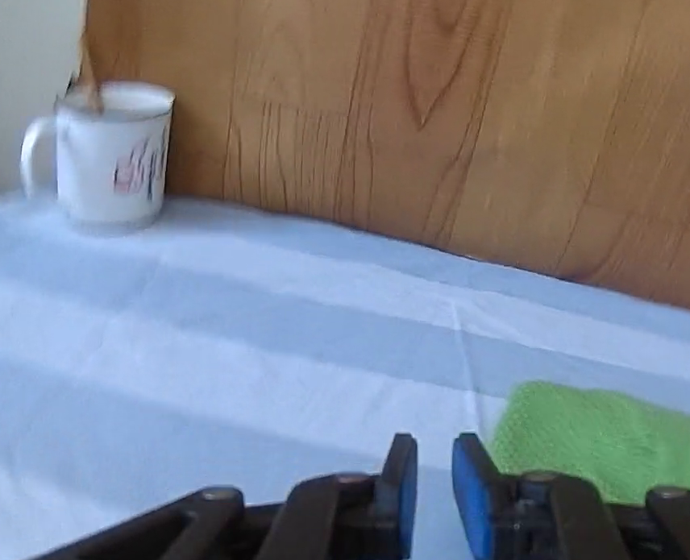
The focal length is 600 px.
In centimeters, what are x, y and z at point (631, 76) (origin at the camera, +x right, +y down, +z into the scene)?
(19.4, -14.5, 36.9)

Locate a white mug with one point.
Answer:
(113, 159)

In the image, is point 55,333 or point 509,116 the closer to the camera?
point 55,333

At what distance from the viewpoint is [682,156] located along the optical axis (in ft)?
1.282

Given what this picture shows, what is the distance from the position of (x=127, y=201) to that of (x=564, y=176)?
1.022 feet

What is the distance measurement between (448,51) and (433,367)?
209mm

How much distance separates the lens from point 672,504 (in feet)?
0.258

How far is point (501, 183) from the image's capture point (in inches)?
16.66

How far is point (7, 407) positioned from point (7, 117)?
1.056 feet

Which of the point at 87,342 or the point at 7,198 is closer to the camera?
the point at 87,342

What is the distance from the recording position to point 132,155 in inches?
15.28

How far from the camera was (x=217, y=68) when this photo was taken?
410 millimetres

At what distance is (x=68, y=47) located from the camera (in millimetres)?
428

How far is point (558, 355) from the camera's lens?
35.5cm

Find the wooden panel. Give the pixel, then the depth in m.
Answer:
[546,38], 0.365 m

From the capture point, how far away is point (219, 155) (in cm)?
44.6

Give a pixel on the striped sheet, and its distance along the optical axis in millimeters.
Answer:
(102, 360), 287 millimeters

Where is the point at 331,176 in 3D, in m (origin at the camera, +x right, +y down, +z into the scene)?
(-0.011, -0.076, 0.440)

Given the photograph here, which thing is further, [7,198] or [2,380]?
[7,198]

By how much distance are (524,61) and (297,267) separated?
0.206m
